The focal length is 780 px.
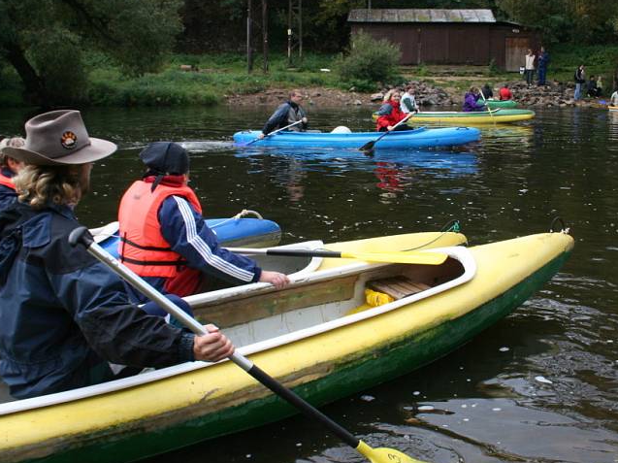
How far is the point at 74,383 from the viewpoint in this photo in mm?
3769

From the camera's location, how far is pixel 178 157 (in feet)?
14.8

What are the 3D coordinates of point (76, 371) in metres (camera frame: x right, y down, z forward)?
(-1.11, 0.66, 3.70)

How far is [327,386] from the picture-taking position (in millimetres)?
4756

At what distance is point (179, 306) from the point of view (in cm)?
393

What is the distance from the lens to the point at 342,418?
4879mm

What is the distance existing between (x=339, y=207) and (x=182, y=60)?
2919 centimetres

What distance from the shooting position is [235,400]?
4.32 metres

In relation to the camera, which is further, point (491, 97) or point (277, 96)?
point (277, 96)

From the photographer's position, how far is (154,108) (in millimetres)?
27845

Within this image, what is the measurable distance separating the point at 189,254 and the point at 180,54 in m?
37.7

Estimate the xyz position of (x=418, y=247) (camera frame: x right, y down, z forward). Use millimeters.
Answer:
(949, 134, 6795)

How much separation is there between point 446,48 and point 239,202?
93.6ft

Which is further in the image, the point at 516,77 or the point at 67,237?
the point at 516,77

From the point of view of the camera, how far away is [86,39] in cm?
2740

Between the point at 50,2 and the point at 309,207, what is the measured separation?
1713 cm

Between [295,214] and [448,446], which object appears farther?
[295,214]

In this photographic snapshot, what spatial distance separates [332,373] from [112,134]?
16214 mm

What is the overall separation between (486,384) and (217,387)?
2040 mm

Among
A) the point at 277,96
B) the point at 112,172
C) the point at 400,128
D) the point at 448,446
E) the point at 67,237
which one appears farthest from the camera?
the point at 277,96

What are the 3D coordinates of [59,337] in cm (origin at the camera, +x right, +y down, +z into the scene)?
(-111, 47, 347)

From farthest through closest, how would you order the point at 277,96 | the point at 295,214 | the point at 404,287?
1. the point at 277,96
2. the point at 295,214
3. the point at 404,287

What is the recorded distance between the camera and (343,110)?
2784 centimetres
